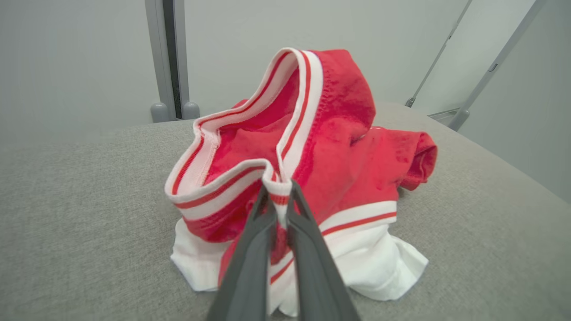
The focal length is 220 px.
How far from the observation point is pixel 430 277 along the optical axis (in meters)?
0.168

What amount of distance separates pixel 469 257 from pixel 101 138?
38.4cm

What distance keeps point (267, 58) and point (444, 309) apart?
609mm

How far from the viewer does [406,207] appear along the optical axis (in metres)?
0.226

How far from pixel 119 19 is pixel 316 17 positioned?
450 millimetres

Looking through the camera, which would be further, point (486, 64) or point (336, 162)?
point (486, 64)

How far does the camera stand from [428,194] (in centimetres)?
25.2

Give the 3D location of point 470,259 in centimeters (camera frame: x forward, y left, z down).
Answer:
(19.3, -16.8, 8.4)

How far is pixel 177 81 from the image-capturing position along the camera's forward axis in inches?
20.65

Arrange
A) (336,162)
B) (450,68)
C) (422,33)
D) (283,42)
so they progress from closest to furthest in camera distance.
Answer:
(336,162) < (283,42) < (422,33) < (450,68)

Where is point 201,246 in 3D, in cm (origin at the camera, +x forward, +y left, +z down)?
(13.7, 5.5, 5.0)

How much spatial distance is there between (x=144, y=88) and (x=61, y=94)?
0.502 feet

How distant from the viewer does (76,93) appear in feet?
1.379

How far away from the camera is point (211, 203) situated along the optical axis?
116 millimetres

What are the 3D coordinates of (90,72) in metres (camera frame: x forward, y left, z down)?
(0.413, 0.395, -0.193)

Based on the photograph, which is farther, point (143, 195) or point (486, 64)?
point (486, 64)

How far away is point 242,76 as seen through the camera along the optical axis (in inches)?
22.85

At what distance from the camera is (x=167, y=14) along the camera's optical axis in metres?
0.431

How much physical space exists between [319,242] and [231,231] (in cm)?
7.4

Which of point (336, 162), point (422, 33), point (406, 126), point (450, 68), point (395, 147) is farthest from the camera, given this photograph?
point (450, 68)

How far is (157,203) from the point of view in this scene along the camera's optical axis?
166 millimetres

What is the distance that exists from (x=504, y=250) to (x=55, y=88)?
2.447 feet

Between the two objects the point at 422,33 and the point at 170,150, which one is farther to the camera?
the point at 422,33
